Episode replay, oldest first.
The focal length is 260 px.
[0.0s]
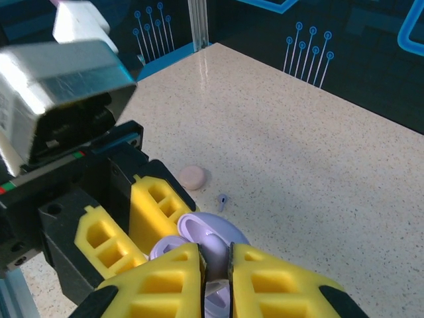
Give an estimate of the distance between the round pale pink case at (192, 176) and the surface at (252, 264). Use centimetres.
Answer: 39.7 centimeters
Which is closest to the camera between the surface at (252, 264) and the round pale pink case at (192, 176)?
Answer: the surface at (252, 264)
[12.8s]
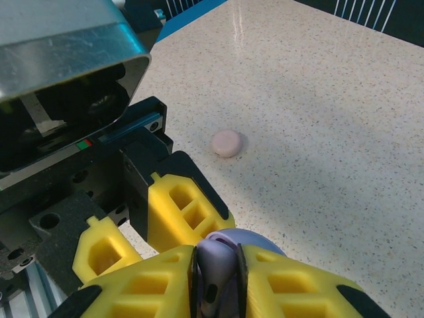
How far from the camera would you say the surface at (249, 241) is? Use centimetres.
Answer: 9.6 centimeters
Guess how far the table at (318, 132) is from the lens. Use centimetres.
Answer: 41.5 centimeters
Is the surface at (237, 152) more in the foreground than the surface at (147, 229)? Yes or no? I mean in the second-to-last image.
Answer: no
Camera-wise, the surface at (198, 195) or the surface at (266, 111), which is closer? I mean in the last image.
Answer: the surface at (198, 195)
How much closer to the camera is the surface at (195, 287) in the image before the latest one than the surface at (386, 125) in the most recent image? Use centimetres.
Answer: 33.9 centimeters
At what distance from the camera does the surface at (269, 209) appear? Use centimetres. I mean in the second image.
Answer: 36.1 centimeters
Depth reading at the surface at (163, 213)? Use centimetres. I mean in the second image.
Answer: 11.1 centimeters
